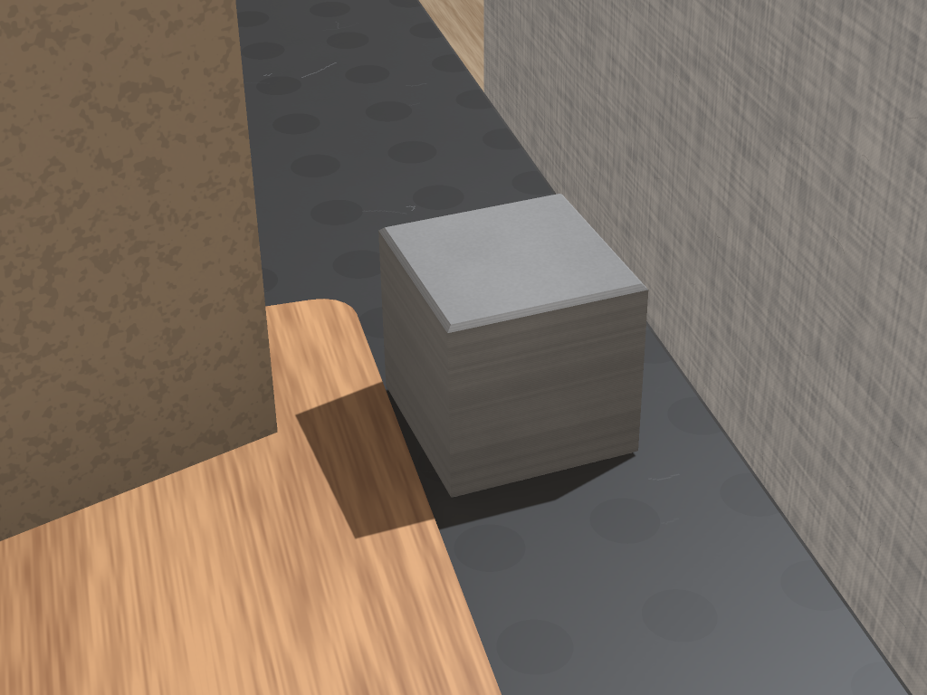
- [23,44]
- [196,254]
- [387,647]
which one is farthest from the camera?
[196,254]

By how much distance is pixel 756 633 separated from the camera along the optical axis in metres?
0.304

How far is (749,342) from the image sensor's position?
0.912 metres

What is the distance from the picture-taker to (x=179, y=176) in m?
0.308

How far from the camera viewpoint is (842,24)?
744 millimetres

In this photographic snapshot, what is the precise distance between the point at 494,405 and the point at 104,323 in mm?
81

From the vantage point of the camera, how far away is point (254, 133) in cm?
48.7

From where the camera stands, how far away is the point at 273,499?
0.335 meters

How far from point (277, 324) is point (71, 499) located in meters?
0.081

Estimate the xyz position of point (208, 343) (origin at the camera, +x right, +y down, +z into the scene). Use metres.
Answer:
(-0.054, -0.001, 0.331)

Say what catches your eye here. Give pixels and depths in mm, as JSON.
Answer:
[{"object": "block", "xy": [511, 341], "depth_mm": 321}]

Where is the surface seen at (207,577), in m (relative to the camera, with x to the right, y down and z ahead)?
(-0.051, 0.046, 0.314)

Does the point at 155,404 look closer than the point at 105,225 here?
No

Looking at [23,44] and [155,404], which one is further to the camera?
[155,404]

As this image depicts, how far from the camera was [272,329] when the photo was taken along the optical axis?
38.9 cm

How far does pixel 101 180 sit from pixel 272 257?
0.416 ft

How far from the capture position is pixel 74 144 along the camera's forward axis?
292 millimetres

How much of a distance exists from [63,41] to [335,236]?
158mm
